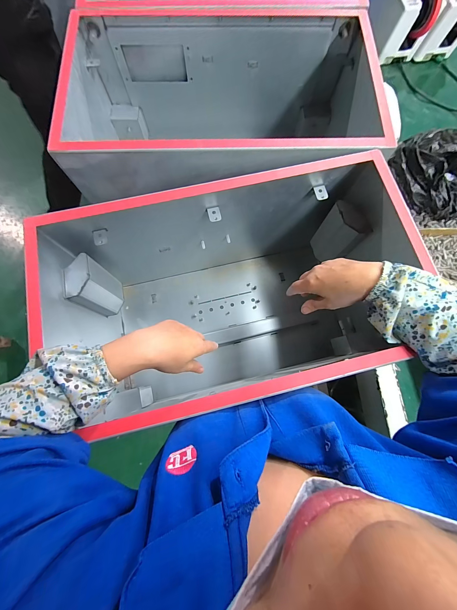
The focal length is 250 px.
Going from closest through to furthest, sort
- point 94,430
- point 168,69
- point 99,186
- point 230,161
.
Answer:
point 94,430, point 230,161, point 99,186, point 168,69

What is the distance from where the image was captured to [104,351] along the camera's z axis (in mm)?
272

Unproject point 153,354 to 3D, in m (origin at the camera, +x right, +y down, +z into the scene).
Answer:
(-0.086, 0.057, 0.282)

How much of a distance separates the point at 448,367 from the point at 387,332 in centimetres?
7.6

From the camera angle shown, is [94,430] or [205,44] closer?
[94,430]

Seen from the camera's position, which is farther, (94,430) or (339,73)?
(339,73)

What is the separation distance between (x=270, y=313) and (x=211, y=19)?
0.582m

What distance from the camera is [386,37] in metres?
0.743

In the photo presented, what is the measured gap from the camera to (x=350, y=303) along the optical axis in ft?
1.058

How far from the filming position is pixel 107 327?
548 mm

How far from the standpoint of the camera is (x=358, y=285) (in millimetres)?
301

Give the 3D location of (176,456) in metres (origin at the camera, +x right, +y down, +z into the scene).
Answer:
(-0.053, 0.154, 0.251)

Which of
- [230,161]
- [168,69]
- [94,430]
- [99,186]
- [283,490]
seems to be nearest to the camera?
[283,490]

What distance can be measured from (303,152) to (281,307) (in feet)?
1.113

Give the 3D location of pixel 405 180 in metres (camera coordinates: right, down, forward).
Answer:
(0.384, -0.271, 0.538)

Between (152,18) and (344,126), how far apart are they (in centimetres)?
41.8

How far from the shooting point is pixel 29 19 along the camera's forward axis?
2.326ft

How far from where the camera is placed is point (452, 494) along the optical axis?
16.6cm

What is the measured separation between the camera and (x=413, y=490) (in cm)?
17.3

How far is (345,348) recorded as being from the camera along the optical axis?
0.490 meters

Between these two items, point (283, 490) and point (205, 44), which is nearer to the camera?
point (283, 490)

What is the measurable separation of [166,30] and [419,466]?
729mm

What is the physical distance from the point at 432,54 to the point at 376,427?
1.166 m
